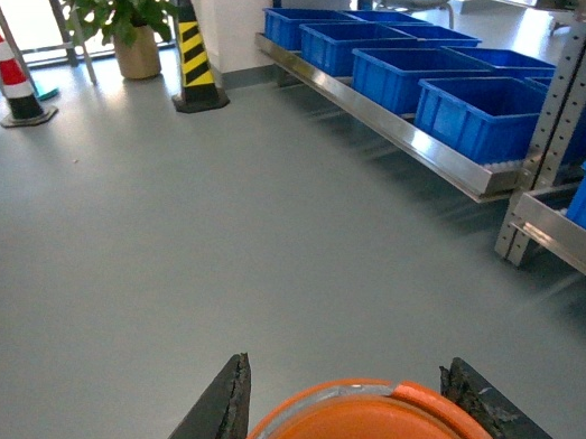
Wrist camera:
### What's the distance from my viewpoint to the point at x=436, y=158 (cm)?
approximately 158.8 cm

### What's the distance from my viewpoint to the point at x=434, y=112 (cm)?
approximately 161.2 cm

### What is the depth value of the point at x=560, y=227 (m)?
approximately 1.215 m

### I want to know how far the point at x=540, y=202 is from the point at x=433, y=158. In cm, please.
approximately 42.0 cm

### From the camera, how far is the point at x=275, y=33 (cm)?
approximately 264.9 cm

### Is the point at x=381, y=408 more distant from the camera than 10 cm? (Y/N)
N

